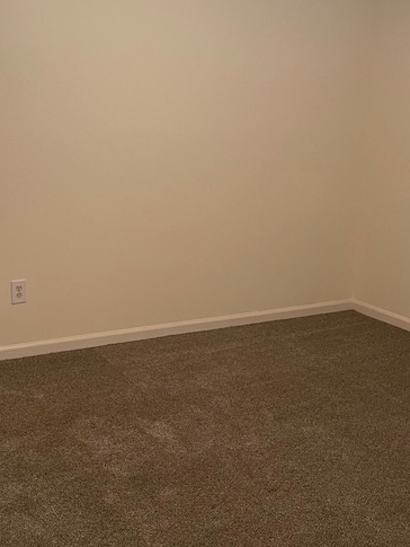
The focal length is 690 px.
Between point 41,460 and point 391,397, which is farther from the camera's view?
point 391,397

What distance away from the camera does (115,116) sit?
150 inches

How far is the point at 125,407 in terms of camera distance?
3.22 m

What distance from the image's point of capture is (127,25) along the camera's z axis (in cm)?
374

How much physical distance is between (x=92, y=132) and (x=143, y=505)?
6.89ft

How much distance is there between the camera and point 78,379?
3512 mm

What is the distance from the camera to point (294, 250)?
4.70m

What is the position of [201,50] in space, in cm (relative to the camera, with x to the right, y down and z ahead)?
(-2, -132, 401)

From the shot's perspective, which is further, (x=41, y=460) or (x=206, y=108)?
(x=206, y=108)

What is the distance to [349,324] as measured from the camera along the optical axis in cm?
469

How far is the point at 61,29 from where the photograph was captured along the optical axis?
3.55 m

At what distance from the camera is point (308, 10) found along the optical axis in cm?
436

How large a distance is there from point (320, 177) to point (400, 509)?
263 cm

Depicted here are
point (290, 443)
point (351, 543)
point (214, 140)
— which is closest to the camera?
point (351, 543)

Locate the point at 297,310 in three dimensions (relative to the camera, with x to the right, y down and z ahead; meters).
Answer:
(0.64, 0.25, 4.79)

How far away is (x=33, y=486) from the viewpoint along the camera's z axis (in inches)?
99.4

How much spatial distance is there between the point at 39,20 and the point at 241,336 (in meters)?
2.17

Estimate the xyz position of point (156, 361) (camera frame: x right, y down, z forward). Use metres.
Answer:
(-0.27, 0.48, 3.82)

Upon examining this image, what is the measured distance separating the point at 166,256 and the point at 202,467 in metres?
1.69

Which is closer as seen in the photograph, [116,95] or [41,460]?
[41,460]

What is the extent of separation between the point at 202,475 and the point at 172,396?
743 millimetres

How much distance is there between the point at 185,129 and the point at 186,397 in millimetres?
1612

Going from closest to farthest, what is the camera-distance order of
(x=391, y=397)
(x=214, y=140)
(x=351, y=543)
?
(x=351, y=543) → (x=391, y=397) → (x=214, y=140)
